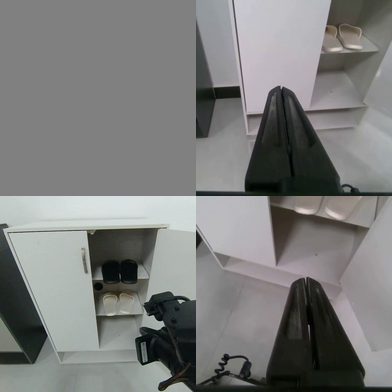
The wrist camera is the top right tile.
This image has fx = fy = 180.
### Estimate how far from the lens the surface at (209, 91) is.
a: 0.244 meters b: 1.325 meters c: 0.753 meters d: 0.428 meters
c: 0.753 meters

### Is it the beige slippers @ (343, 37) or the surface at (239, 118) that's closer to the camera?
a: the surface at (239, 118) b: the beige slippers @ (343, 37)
b: the beige slippers @ (343, 37)

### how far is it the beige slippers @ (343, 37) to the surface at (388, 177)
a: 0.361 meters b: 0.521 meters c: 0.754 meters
b: 0.521 meters

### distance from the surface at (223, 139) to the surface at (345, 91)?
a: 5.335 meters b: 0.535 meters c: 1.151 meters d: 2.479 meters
b: 0.535 meters

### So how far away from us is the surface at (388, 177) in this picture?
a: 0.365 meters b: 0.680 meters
b: 0.680 meters

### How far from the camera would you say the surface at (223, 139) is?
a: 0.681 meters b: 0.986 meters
a: 0.681 meters

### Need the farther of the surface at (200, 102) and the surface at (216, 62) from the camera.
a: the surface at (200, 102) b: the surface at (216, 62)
b: the surface at (216, 62)

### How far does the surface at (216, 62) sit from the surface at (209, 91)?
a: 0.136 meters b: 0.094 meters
a: 0.136 meters

